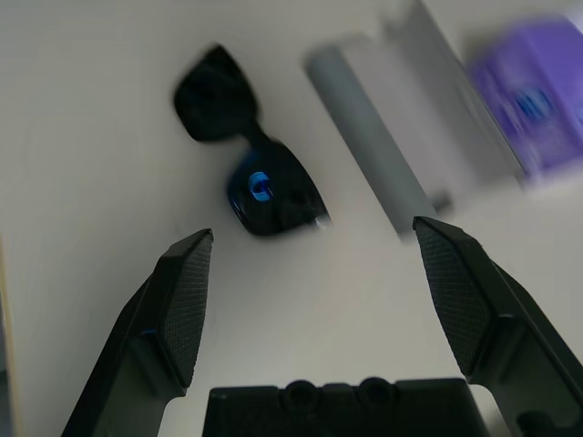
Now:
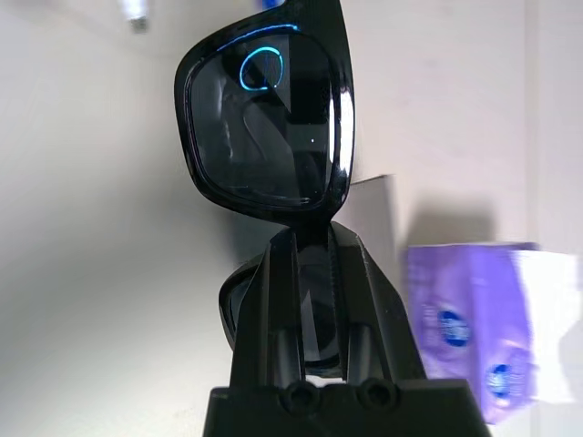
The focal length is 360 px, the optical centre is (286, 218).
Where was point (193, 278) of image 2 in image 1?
[318, 153]
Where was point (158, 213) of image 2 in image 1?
[278, 117]
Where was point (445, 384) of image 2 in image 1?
on the gripper
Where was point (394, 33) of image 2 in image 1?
out of view
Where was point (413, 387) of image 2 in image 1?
on the gripper
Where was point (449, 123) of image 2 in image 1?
out of view
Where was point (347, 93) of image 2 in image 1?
out of view
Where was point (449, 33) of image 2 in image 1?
out of view
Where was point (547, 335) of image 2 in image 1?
out of view
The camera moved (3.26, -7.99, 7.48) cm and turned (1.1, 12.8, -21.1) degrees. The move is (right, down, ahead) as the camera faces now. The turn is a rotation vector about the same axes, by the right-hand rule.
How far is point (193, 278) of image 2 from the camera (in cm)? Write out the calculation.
Same point in image 1: (318, 153)
Lens distortion: small
Without the rotation = (318, 153) rotated by (-1.1, -12.8, 21.1) degrees = (259, 161)
Disparity in y = 161 - 278 = -117 px
Pixels from centre = 161 - 218 = -57 px
Depth = (focal length * move down - pixels from centre * move ahead) / disparity = (360 * (-7.99) - (-57) * 7.48) / (-117) = (-2876.4 - (-426.36)) / (-117) = -2450.04 / (-117) = 20.9 cm
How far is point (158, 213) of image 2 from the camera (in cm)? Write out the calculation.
Same point in image 1: (278, 117)
Lens distortion: small
Without the rotation = (278, 117) rotated by (-1.1, -12.8, 21.1) degrees = (235, 112)
Disparity in y = 112 - 213 = -101 px
Pixels from centre = 112 - 218 = -106 px
Depth = (focal length * move down - pixels from centre * move ahead) / disparity = (360 * (-7.99) - (-106) * 7.48) / (-101) = (-2876.4 - (-792.88)) / (-101) = -2083.52 / (-101) = 20.6 cm
